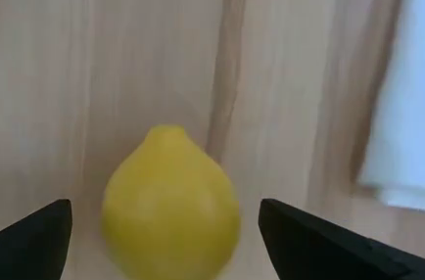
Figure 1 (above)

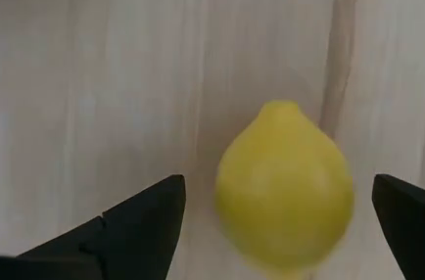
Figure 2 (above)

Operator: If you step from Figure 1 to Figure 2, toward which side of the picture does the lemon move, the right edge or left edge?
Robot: right edge
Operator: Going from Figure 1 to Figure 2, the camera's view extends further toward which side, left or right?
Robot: left
